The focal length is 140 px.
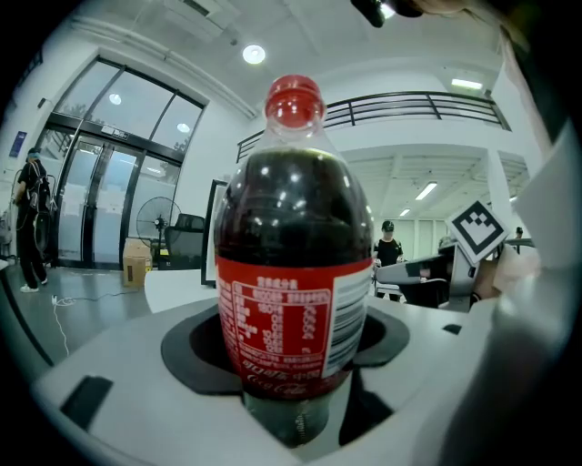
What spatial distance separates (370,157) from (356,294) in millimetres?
2843

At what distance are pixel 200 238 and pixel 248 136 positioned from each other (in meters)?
3.703

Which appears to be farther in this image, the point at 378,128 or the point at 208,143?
the point at 208,143

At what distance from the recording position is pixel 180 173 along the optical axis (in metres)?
2.478

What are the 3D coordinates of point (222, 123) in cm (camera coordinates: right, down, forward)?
(-192.7, -302.5, 304.3)

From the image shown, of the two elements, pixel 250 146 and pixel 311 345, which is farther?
pixel 250 146

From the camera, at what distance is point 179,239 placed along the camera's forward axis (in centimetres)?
114.2

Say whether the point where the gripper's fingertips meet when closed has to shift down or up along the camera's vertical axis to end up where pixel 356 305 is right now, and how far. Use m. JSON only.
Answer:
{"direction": "up", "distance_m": 0.018}

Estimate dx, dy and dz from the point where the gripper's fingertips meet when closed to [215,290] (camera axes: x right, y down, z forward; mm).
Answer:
(-351, 220, 437)

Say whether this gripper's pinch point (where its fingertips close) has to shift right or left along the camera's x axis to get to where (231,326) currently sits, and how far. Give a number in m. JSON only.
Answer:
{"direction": "left", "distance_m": 0.038}

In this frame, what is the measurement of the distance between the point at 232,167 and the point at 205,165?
2.594 ft

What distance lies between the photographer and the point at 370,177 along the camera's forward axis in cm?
298.1

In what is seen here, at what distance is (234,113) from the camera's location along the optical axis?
3.254 metres

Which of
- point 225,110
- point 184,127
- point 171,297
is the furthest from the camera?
point 225,110

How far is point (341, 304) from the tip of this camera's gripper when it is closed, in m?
0.064

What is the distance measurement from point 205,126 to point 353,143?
356.8 cm

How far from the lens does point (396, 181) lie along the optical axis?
2.772 m

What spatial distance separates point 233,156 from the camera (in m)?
3.473

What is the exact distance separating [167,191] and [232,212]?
3700mm

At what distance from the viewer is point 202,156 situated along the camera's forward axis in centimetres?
280.0

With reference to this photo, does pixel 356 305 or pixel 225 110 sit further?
pixel 225 110

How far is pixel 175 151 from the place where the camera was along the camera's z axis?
2.391 metres

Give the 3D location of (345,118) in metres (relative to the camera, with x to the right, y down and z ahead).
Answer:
(1.030, -2.124, 2.076)

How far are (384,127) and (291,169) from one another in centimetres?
259.8

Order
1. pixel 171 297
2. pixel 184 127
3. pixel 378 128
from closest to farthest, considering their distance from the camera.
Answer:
pixel 171 297, pixel 378 128, pixel 184 127

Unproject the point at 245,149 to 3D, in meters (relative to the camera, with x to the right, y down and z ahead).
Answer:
(-1.275, -2.305, 3.476)

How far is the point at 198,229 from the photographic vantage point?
132.2 cm
